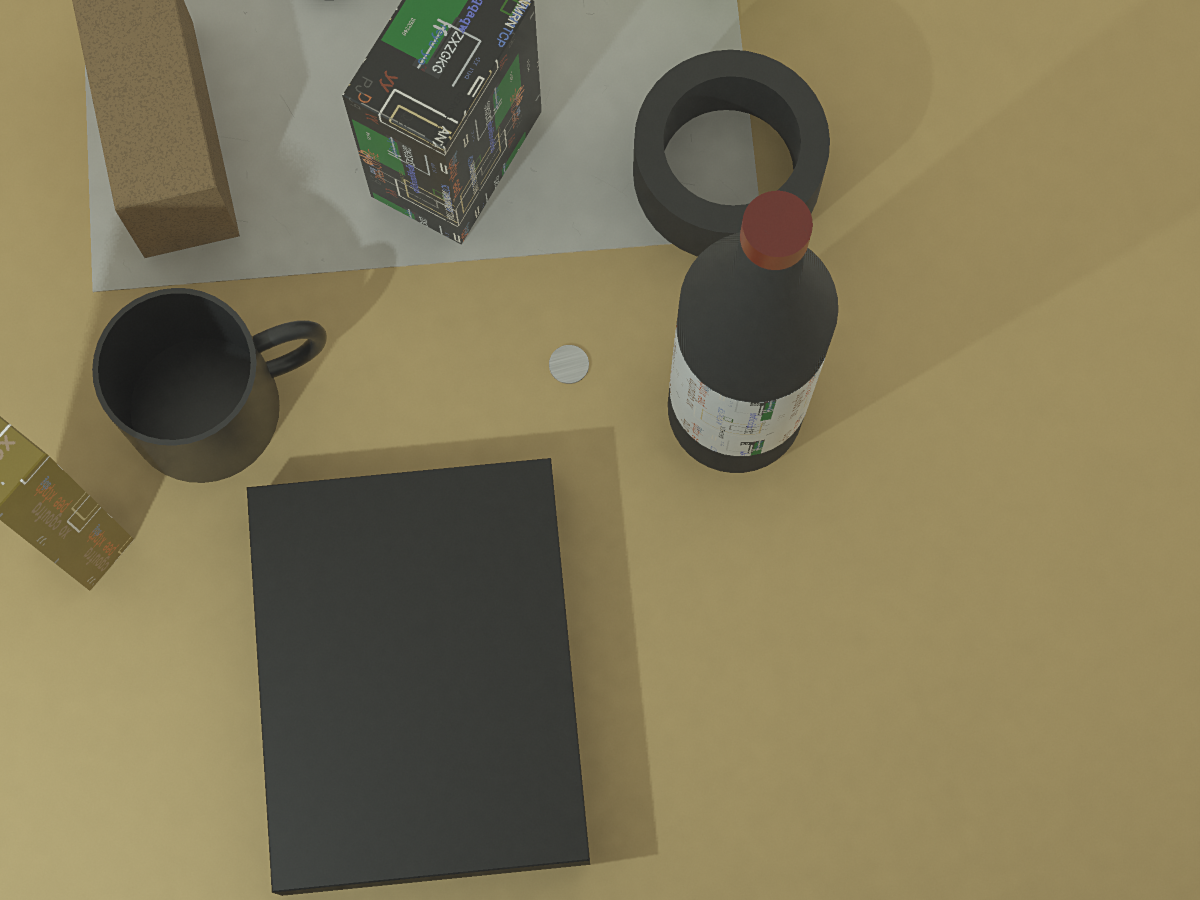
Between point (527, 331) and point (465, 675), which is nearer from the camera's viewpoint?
point (465, 675)

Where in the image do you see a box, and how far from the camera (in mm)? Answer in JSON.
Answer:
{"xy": [445, 106], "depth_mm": 1114}

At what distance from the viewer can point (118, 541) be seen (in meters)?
1.190

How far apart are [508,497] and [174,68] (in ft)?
0.966

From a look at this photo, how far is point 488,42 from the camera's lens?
1122 millimetres

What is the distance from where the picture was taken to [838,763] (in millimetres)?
1182

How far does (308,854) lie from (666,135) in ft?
1.455

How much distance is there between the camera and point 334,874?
44.47 inches

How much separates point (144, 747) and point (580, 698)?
0.236 meters

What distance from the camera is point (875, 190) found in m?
1.260

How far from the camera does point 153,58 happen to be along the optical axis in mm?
1192

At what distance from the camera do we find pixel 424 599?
116.4cm

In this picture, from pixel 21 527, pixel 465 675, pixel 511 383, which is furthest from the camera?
pixel 511 383

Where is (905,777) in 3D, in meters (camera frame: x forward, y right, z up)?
(1.180, 0.164, -0.176)

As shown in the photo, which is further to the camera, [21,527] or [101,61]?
[101,61]

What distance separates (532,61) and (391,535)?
10.49 inches

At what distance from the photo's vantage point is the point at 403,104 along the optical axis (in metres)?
1.114

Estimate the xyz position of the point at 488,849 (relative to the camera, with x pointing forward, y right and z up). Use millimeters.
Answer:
(1133, -57, -205)
